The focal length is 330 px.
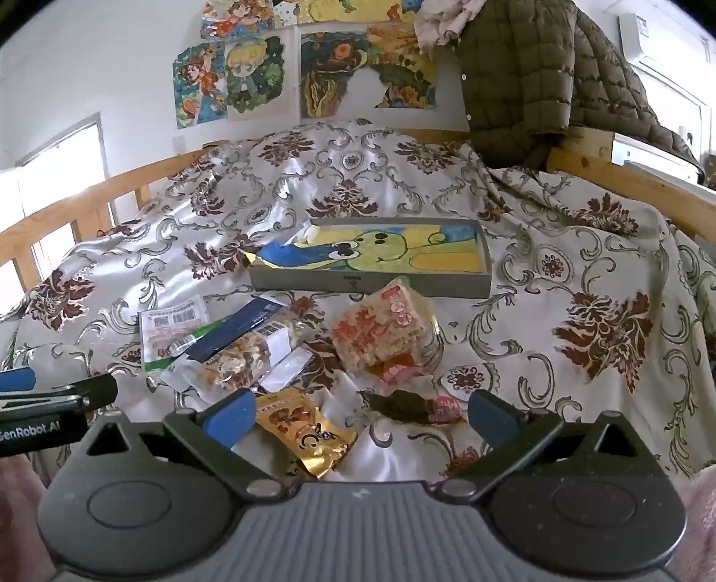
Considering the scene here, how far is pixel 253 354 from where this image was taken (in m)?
0.308

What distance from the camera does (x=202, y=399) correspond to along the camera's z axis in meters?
0.261

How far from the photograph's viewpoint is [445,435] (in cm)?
24.2

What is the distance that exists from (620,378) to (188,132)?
1561mm

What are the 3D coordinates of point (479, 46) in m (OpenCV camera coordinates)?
(0.344, -0.783, 0.703)

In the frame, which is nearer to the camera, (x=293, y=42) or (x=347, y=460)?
(x=347, y=460)

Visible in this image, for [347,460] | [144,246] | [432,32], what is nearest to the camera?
[347,460]

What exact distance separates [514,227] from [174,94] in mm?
1412

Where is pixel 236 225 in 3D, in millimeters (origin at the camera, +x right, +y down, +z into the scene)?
(-274, -186, 672)

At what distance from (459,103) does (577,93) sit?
0.570 m

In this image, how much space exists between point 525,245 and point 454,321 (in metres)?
0.248

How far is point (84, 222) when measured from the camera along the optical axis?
509mm

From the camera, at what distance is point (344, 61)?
1002mm

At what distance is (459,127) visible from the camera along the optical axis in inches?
44.67

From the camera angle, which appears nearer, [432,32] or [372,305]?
[372,305]

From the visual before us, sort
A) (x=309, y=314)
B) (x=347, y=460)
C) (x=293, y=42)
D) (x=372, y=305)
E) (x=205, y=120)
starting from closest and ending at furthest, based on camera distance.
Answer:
(x=347, y=460) < (x=372, y=305) < (x=309, y=314) < (x=293, y=42) < (x=205, y=120)

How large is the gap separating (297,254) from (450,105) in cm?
97.8

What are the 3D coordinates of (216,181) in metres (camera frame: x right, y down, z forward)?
(-0.392, -0.351, 0.786)

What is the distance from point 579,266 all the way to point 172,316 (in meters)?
0.586

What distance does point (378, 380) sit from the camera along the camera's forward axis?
1.008 feet

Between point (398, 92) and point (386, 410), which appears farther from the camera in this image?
point (398, 92)

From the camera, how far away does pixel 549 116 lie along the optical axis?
598 millimetres

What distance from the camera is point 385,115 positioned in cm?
112.0
